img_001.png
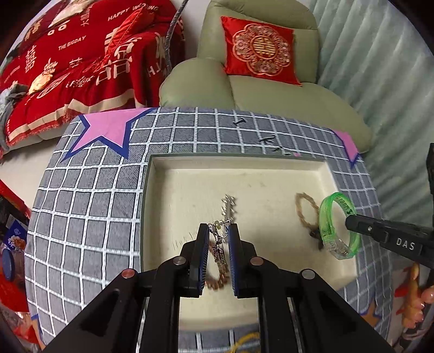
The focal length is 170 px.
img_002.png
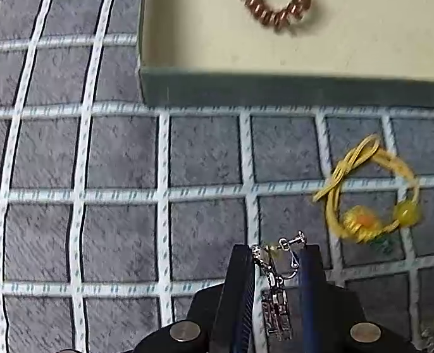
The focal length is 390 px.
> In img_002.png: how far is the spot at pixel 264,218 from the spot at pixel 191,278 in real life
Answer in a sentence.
The spot at pixel 264,218 lies at a distance from the spot at pixel 191,278 of about 4.2 cm.
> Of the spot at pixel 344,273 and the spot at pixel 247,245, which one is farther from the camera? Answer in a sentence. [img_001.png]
Depth comparison of the spot at pixel 247,245 and the spot at pixel 344,273: the farther is the spot at pixel 344,273.
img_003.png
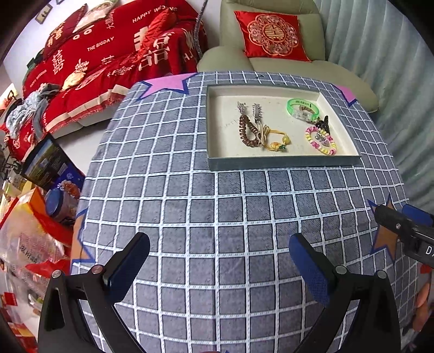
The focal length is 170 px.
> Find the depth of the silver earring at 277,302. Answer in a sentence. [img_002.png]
The silver earring at 277,302 sits 12.8 cm from the camera.
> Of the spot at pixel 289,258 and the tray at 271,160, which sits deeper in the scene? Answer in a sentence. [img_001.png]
Of the pair the spot at pixel 289,258 and the tray at 271,160, the one farther out is the tray at 271,160.
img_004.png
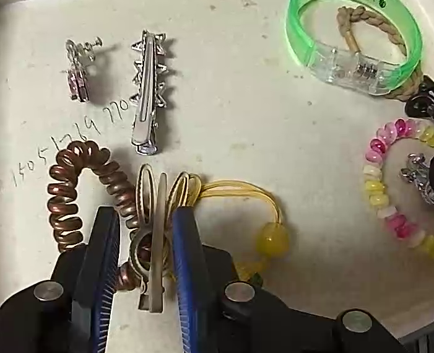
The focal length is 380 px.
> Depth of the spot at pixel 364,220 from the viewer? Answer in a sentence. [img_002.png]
The range from the camera to the spot at pixel 364,220 is 17.3 cm.
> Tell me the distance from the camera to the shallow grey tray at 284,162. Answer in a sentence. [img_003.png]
By my estimate, the shallow grey tray at 284,162 is 24.2 cm from the camera.
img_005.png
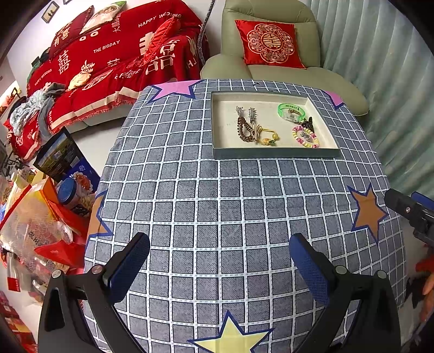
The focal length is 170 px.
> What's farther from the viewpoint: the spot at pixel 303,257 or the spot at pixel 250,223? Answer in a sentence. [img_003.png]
Between the spot at pixel 303,257 and the spot at pixel 250,223, the object deeper in the scene is the spot at pixel 250,223.
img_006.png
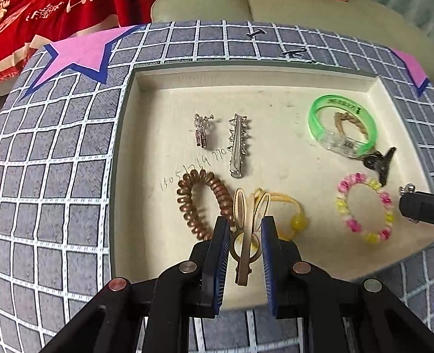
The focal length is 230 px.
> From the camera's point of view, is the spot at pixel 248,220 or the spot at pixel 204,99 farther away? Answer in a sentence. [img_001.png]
Of the two, the spot at pixel 204,99 and the spot at pixel 248,220, the farther is the spot at pixel 204,99.
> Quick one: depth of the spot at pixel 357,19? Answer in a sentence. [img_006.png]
By my estimate, the spot at pixel 357,19 is 51.6 cm from the camera.
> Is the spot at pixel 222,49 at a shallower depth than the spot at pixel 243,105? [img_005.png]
no
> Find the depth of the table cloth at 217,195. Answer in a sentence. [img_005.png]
The picture puts the table cloth at 217,195 at a depth of 28.9 cm.
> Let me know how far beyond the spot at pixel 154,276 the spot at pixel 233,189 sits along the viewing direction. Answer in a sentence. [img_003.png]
The depth gap between the spot at pixel 154,276 and the farther spot at pixel 233,189 is 5.3 cm.
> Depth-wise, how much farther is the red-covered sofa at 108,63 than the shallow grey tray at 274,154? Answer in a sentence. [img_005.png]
The red-covered sofa at 108,63 sits deeper in the scene than the shallow grey tray at 274,154, by 63.7 cm.
